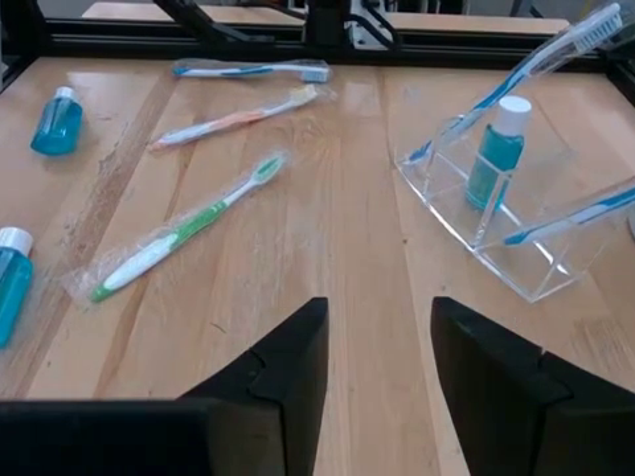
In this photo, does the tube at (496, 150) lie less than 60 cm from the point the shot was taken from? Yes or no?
Yes
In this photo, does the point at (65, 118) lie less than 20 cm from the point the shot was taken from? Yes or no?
No
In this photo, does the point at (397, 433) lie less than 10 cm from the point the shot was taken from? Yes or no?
No
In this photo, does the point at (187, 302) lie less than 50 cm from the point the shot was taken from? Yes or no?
Yes
